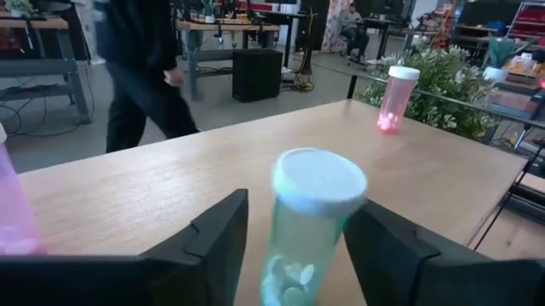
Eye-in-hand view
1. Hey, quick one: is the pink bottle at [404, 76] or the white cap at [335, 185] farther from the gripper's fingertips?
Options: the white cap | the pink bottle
the pink bottle
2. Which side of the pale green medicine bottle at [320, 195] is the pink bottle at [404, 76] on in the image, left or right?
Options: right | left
right
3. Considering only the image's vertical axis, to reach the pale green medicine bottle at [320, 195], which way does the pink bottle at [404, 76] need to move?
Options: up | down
down
